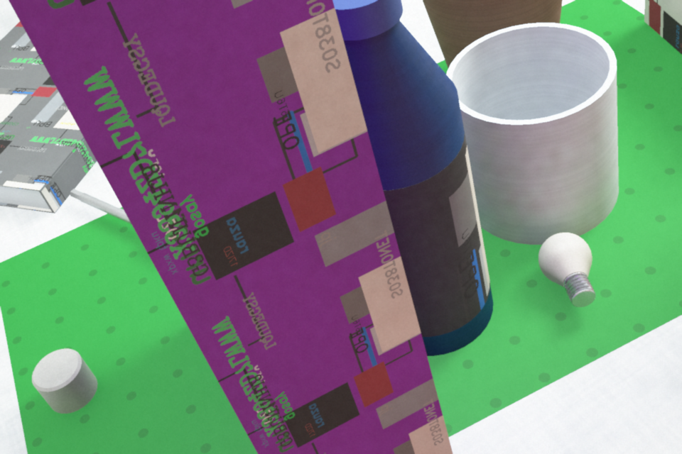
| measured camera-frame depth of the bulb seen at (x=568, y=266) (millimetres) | 420 |
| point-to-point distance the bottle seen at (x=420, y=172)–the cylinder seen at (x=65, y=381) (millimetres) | 213 |
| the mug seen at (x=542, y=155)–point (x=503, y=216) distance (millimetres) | 48 |
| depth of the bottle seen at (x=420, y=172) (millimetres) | 348 |
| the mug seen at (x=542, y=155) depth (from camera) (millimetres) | 419 |
